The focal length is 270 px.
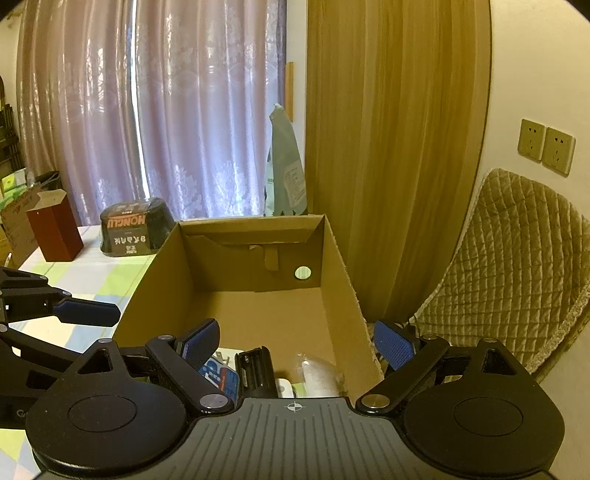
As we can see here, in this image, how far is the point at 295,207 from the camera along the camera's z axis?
484 millimetres

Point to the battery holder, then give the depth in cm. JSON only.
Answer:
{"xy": [257, 369], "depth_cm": 25.8}

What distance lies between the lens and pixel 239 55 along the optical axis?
1.066 metres

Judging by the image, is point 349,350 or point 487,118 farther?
point 487,118

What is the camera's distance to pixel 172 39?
3.192ft

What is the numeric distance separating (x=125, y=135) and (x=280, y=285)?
137.1cm

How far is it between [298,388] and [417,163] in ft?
1.967

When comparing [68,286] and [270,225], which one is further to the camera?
[68,286]

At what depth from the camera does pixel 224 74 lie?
3.661 feet

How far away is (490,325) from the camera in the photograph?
1.650 feet

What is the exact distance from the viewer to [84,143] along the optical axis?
3.811 feet

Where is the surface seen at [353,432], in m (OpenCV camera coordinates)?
(0.012, 0.036, 0.048)

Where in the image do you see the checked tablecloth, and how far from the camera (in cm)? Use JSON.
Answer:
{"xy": [96, 277], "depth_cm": 45.1}

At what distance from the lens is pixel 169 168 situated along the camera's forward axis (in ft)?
4.471

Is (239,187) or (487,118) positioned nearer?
(487,118)

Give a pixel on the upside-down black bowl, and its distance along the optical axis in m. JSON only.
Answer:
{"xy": [136, 229], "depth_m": 0.498}

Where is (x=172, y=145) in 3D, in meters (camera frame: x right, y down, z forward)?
(-0.656, -0.594, 1.298)

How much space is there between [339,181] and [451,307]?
455 millimetres

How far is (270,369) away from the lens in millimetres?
259

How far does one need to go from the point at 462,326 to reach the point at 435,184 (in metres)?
0.384
